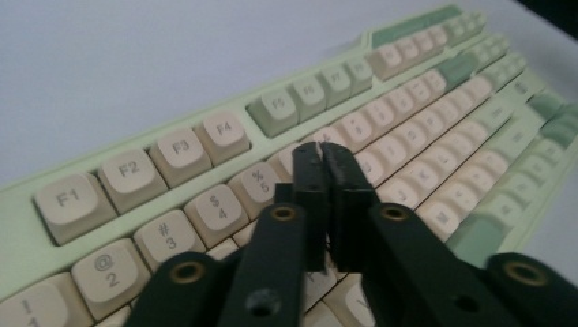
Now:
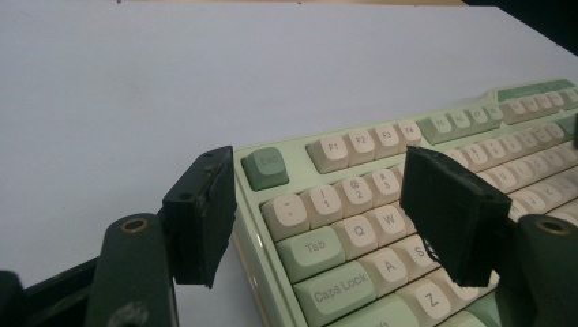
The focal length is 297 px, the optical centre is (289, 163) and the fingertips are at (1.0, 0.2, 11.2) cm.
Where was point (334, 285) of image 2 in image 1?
out of view
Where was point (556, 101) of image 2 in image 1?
[439, 38]
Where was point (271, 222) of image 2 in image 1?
out of view
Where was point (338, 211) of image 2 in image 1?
out of view
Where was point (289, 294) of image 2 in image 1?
out of view
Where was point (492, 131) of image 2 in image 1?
[361, 95]
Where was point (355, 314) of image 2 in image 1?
out of view
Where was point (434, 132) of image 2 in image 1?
[269, 120]
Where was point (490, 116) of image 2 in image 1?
[353, 77]
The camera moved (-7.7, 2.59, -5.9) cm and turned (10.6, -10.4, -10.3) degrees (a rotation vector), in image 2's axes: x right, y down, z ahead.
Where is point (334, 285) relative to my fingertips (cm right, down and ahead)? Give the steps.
Same point in image 1: out of view, so can't triangulate
Depth by eye ≈ 11.9 cm
Right of the camera = (x - centre x) · depth / focal length = (334 - 289) · 11.9 / 297 = 1.8 cm
Down from the camera = (y - centre y) · depth / focal length = (285 - 163) · 11.9 / 297 = 4.9 cm
Offset = (right, down, depth) - fingertips = (1.8, 4.9, 11.9) - (1.0, 0.2, 11.2) = (0.8, 4.7, 0.7) cm
Between the fingers? no
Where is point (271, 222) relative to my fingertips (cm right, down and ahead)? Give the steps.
Same point in image 1: out of view, so can't triangulate
Depth by eye ≈ 13.1 cm
Right of the camera = (x - centre x) · depth / focal length = (271 - 289) · 13.1 / 297 = -0.8 cm
Down from the camera = (y - centre y) · depth / focal length = (222 - 163) · 13.1 / 297 = 2.6 cm
Offset = (right, down, depth) - fingertips = (-0.8, 2.6, 13.1) - (1.0, 0.2, 11.2) = (-1.8, 2.4, 1.9) cm
Between the fingers? no
